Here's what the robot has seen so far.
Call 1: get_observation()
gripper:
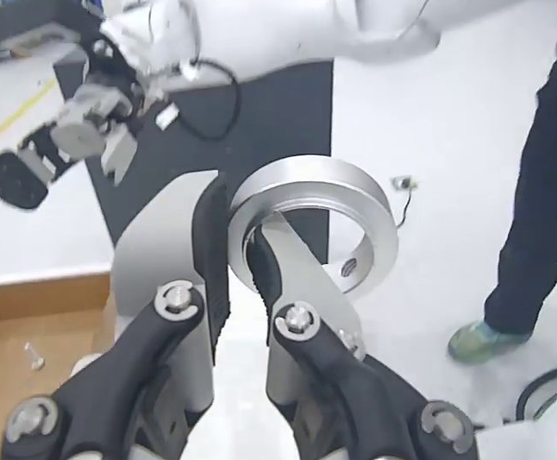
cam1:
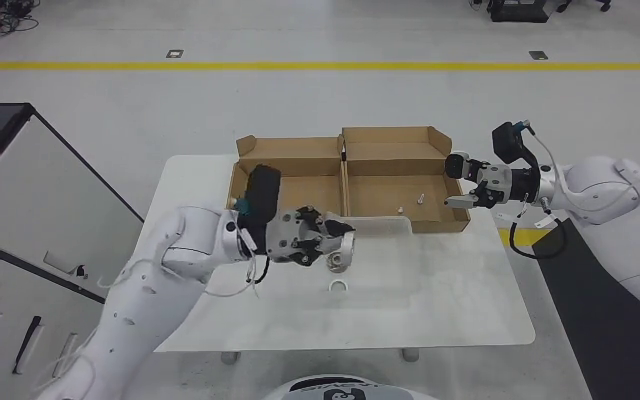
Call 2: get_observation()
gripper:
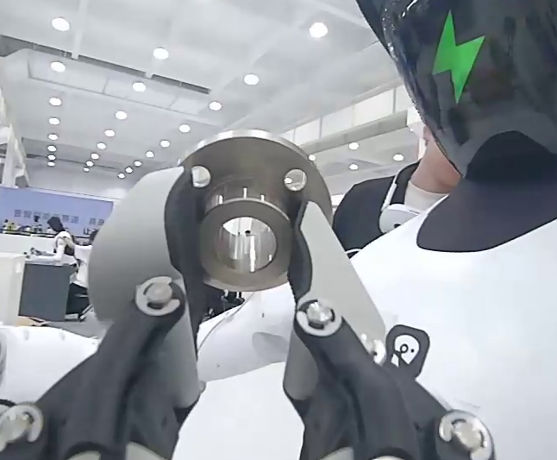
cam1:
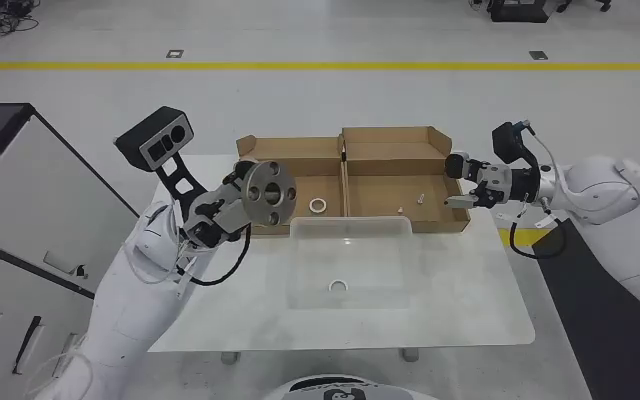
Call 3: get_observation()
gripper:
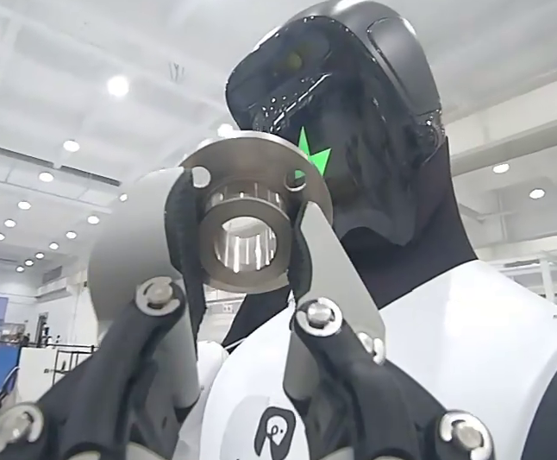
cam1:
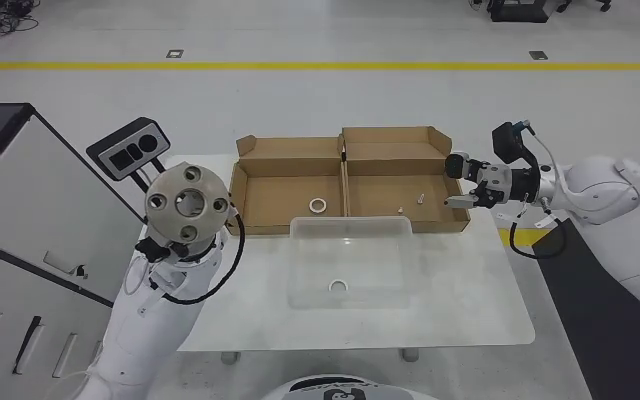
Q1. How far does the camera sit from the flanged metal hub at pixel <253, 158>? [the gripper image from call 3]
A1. Maybe 12.9 centimeters.

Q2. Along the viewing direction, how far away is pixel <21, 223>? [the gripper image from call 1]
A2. Depth: 208.6 centimeters.

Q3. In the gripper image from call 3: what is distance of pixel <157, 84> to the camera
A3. Looks like 595.2 centimeters.

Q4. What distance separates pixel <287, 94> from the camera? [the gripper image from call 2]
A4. Around 831.5 centimeters.

